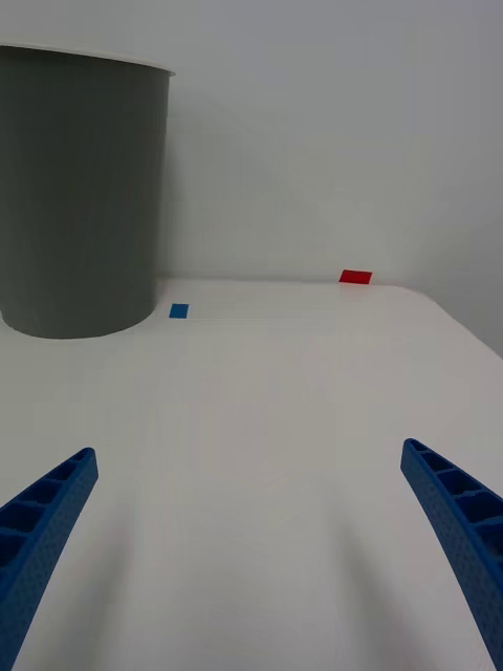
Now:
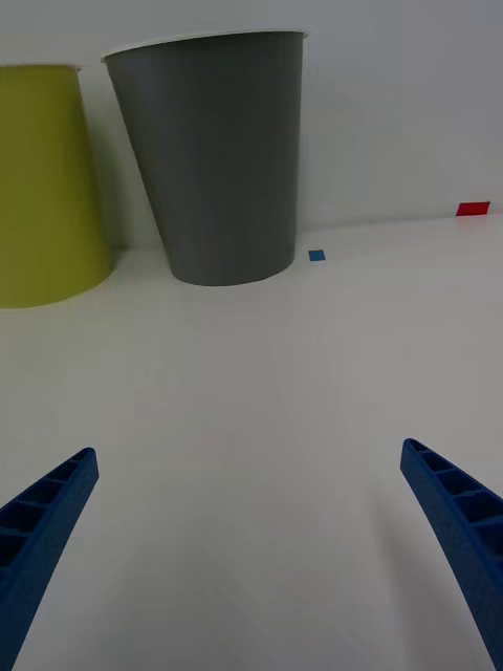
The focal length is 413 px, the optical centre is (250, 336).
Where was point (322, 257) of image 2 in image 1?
[187, 312]
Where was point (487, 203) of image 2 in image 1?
[370, 274]
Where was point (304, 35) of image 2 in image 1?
[170, 73]
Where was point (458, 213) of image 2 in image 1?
[341, 279]
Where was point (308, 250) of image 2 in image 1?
[172, 302]
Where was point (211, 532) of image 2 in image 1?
out of view
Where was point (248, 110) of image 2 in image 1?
[87, 143]
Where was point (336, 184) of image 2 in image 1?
[219, 232]
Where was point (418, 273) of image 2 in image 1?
[278, 346]
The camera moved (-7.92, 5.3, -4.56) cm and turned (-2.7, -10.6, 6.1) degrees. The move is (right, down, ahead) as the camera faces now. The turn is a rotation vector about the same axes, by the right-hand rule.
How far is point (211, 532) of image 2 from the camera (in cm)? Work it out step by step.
Same point in image 1: out of view, so can't triangulate
Depth ≈ 20.4 cm
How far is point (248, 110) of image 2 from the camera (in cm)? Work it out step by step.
Same point in image 1: (87, 143)
Lens distortion: small
With the camera's turn undone = (87, 143) rotated by (2.7, 10.6, -6.1) degrees = (148, 145)
Disparity in x = 148 − 248 = -100 px
Pixels from centre = 148 − 250 = -102 px
Depth = (focal length × move right − pixels from centre × move ahead) ÷ disparity = (413 × (-7.92) − (-102) × (-4.56)) ÷ (-100) = (-3270.96 − 465.12) ÷ (-100) = -3736.08 ÷ (-100) = 37.4 cm
